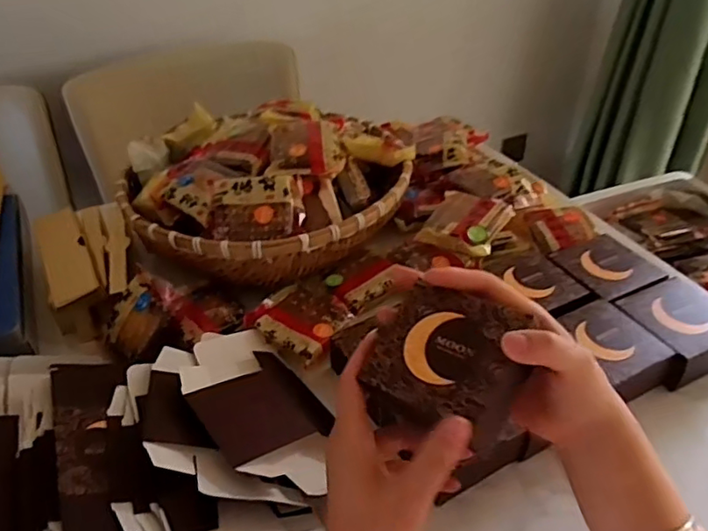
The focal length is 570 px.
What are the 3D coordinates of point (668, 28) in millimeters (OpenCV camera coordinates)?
(656, -497, 1253)

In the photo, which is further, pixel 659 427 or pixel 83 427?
pixel 659 427

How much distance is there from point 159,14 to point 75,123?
0.549 metres

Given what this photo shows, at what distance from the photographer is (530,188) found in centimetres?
75.0

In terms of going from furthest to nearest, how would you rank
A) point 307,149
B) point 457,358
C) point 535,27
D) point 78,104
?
point 535,27, point 78,104, point 307,149, point 457,358

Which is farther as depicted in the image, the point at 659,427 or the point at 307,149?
the point at 307,149

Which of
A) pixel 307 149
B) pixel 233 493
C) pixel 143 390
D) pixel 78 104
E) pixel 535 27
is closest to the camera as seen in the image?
pixel 233 493

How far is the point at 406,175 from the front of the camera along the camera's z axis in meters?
0.672

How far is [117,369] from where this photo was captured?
1.663 feet

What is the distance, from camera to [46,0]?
1279 mm

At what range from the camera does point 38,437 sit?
446 mm

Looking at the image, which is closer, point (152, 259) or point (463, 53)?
point (152, 259)

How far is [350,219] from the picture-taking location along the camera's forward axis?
61.4 centimetres

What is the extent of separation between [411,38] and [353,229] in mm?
1118

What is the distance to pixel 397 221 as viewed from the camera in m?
0.729

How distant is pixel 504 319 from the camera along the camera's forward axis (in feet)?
1.216

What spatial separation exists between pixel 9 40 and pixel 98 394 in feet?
3.769

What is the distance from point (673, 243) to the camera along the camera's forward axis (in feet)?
2.926

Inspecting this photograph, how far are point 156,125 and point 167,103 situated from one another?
46mm

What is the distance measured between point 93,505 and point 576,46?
1.644 meters

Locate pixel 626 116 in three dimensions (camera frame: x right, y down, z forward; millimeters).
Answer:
(628, -347, 1379)

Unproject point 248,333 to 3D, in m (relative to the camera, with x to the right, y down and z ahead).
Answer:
(-0.110, 0.071, 0.588)

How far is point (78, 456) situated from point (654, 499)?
16.11 inches
